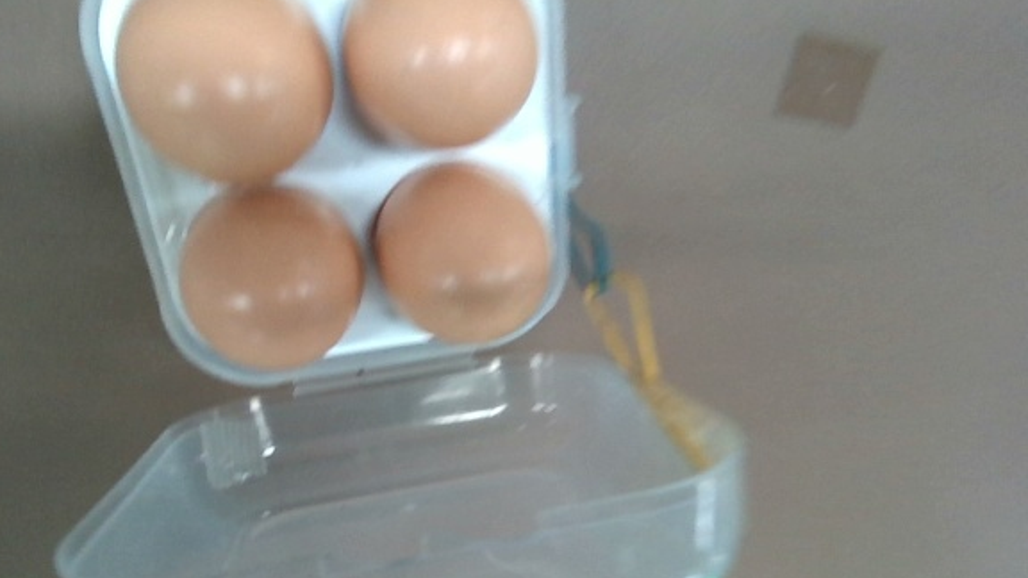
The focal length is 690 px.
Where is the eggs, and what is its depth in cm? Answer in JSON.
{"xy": [225, 66], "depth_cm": 13.1}
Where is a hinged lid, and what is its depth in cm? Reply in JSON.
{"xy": [422, 521], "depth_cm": 20.4}
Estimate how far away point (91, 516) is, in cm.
22.4
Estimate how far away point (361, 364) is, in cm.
18.6
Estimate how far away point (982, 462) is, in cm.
30.3
